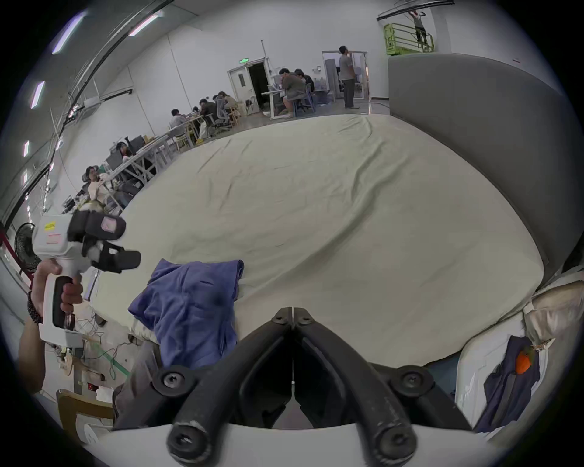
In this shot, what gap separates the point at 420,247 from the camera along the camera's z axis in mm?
283

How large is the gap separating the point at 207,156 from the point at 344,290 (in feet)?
3.545

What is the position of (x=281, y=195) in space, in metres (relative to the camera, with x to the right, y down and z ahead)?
(-0.030, -0.105, 0.475)

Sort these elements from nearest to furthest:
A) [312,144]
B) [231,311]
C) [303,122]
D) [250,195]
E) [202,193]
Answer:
[231,311]
[250,195]
[202,193]
[312,144]
[303,122]

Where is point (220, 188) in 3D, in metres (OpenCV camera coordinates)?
(-0.260, -0.167, 0.585)

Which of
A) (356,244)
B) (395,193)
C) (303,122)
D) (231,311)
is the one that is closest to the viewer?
(231,311)

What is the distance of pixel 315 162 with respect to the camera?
0.577 metres

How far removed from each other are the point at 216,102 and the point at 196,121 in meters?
0.948

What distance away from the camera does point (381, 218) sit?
1.154 ft

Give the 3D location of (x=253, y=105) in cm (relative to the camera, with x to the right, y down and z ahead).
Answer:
(-147.4, -488.2, 530.2)

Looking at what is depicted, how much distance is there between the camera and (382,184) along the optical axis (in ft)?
1.404

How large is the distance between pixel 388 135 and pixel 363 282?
807 millimetres

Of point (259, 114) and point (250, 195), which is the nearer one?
point (250, 195)

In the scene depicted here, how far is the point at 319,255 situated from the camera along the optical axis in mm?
323

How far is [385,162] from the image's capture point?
1.676ft

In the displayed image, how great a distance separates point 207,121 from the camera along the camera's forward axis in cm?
366.3

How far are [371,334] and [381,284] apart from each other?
86 millimetres

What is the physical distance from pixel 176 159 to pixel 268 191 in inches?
51.68

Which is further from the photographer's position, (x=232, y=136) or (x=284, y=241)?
(x=232, y=136)

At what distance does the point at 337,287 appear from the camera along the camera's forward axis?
274 millimetres

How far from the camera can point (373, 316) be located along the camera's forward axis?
0.229m

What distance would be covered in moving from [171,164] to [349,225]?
1.479 m

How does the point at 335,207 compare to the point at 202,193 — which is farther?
the point at 202,193
